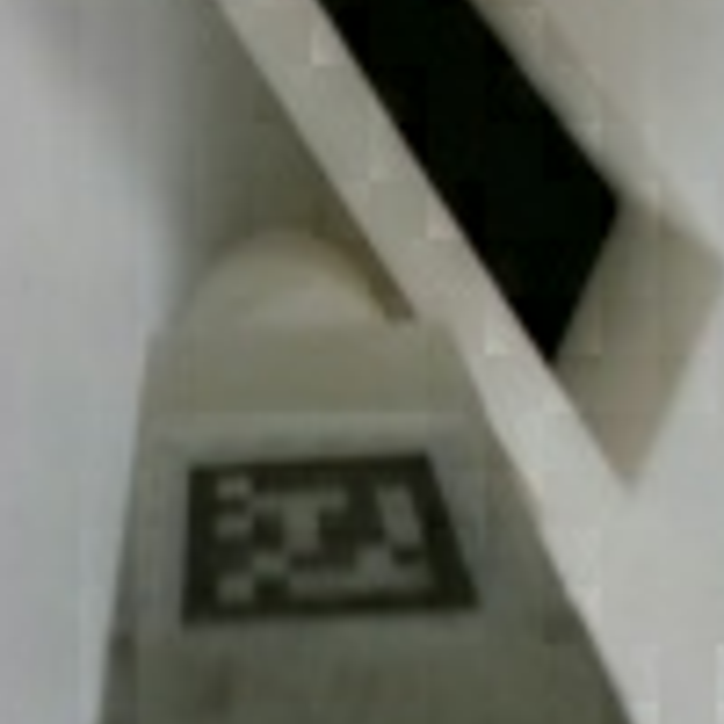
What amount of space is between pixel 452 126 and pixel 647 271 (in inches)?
1.02

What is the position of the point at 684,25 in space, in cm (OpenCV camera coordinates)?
(3.4, -2.0, 12.6)

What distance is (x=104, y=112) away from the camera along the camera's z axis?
14.0cm

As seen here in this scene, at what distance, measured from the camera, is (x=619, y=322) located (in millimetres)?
140

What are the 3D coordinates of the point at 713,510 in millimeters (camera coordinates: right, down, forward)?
(39, 9, 132)

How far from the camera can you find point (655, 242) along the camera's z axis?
140 mm

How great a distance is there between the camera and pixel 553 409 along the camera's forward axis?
12.7 cm

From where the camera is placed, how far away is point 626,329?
0.455 ft

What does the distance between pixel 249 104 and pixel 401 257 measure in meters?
0.029

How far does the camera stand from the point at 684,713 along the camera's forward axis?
0.133m

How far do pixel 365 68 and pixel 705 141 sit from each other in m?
0.041

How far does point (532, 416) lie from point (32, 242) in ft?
0.205

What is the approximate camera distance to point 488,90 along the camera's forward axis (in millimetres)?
147

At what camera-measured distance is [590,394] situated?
13.8 cm

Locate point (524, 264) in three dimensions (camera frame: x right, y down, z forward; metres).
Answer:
(0.021, -0.007, 0.150)

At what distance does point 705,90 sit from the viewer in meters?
0.127
